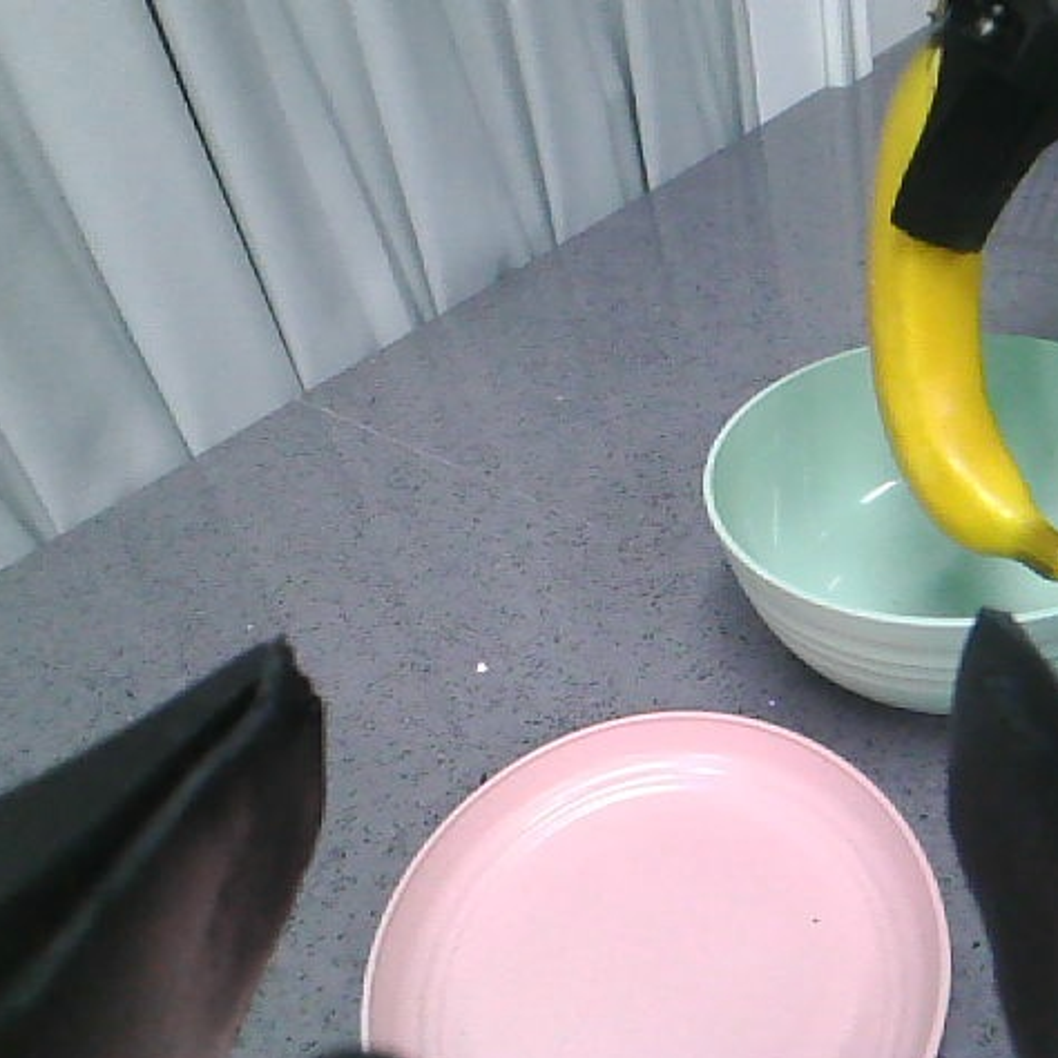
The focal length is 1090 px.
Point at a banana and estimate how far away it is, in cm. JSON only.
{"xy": [925, 289], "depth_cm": 39.4}
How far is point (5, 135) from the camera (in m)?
0.628
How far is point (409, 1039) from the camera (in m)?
0.371
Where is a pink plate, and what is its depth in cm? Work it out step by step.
Pixel: (688, 891)
Endpoints: (396, 891), (936, 891)
Apparent size = 936 - 396 = 540 px
Real size ≈ 19.2 cm
Depth = focal length · real size / apparent size = 1090 · 19.2 / 540 = 38.8 cm
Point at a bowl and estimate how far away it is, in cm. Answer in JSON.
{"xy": [835, 552], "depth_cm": 52.2}
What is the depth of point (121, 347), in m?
0.707
